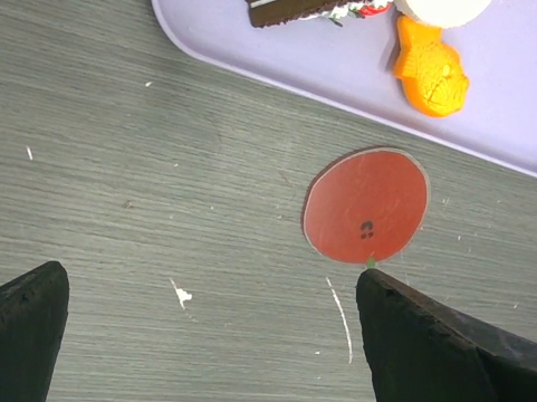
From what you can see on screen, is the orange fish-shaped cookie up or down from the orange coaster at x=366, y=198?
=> up
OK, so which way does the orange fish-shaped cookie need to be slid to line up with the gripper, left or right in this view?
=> left
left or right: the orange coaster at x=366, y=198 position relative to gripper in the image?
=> right
